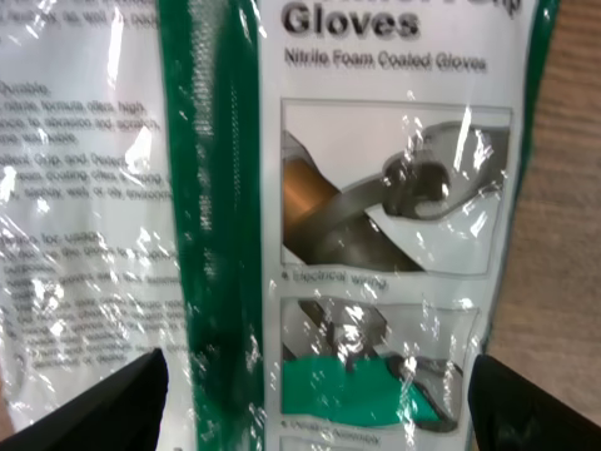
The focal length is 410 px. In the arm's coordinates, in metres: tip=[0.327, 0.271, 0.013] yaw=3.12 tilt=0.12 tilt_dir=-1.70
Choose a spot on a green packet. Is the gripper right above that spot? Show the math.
Green packet: pixel (351, 104)
Where the gripper would land: (316, 333)
Gap right in the image: about 0.009 m
Gap up in the image: about 0.060 m
Image right, in the arm's axes = (cos(yaw), sin(yaw)) = (cos(3.12), sin(3.12)) = (-1.000, 0.022)
Image up, in the arm's axes = (-sin(yaw), cos(yaw)) = (-0.022, -1.000)
Move = gap right * image right + gap up * image up = 0.009 * (-1.000, 0.022) + 0.060 * (-0.022, -1.000) = (-0.010, -0.060) m
Target = tip + move = (0.327, 0.271) + (-0.010, -0.060) = (0.317, 0.211) m
Distance to move = sqrt((-0.010)^2 + (-0.060)^2) = 0.061 m
Lined up (within 0.02 m)? 0.061 >= 0.02, so no
